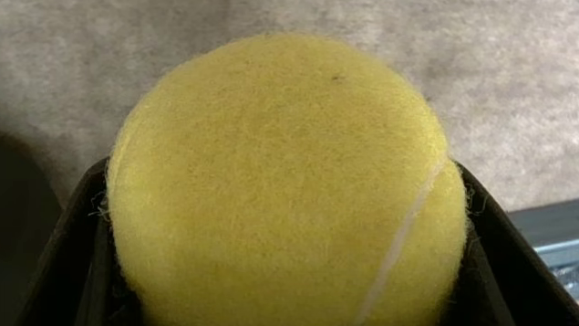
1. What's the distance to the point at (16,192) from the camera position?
roughly 36.4 centimeters
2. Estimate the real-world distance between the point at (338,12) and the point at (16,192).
roughly 24.8 centimeters
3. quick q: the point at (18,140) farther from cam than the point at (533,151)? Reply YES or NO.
NO
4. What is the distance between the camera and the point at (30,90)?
roughly 42.1 centimeters
